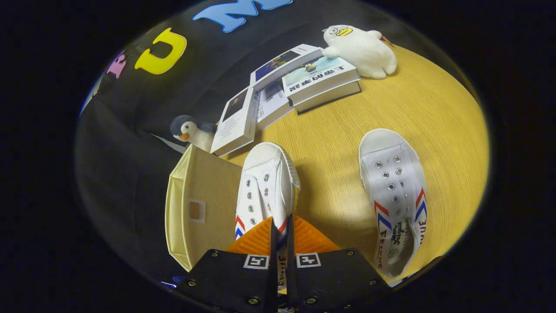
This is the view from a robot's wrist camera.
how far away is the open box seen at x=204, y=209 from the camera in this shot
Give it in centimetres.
Around 18.8 centimetres.
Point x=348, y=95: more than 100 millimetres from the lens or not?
Yes.
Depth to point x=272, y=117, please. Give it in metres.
Around 0.361 metres.
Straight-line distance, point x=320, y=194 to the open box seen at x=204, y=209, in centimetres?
Around 19.2 centimetres.
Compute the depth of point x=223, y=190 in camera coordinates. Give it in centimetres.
Around 23.7 centimetres.
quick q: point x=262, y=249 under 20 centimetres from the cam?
Yes.
